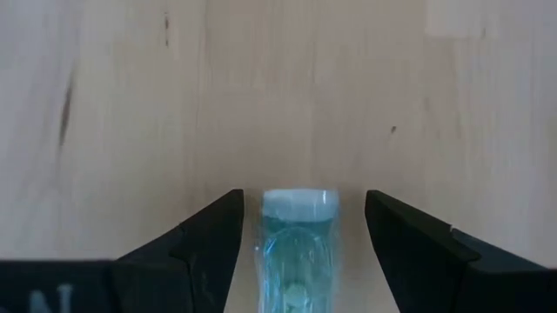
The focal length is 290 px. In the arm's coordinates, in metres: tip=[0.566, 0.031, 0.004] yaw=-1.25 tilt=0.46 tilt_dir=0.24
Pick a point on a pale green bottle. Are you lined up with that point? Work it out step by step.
Pale green bottle: pixel (298, 247)
Spot straight below the gripper: (303, 203)
Error right in the picture ≈ -0.001 m
Error up in the picture ≈ -0.016 m
Picture right, in the arm's axes = (cos(yaw), sin(yaw)) = (cos(-1.25), sin(-1.25)) = (0.315, -0.949)
Picture up, in the arm's axes = (-sin(yaw), cos(yaw)) = (0.949, 0.315)
Move = error right × picture right + error up × picture up = -0.001 × (0.315, -0.949) + (-0.016) × (0.949, 0.315) = (-0.015, -0.004) m
Goal = tip + move = (0.566, 0.031) + (-0.015, -0.004) = (0.551, 0.027) m
Distance to move = √((-0.015)² + (-0.004)²) = 0.016 m
Lined up (within 0.02 m)? 0.016 < 0.02, so yes
